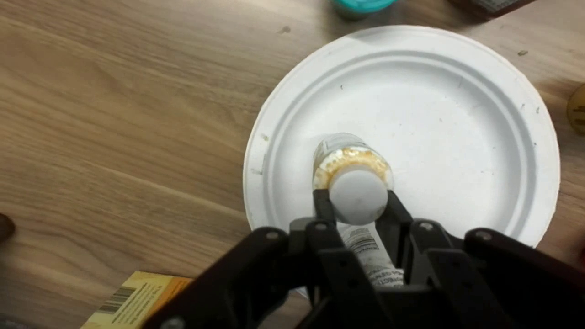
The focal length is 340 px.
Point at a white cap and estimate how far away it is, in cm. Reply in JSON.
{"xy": [358, 190], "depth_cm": 15.4}
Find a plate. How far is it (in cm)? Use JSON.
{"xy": [407, 86], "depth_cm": 23.9}
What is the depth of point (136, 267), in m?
0.29
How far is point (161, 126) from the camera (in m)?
0.26
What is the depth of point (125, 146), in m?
0.27
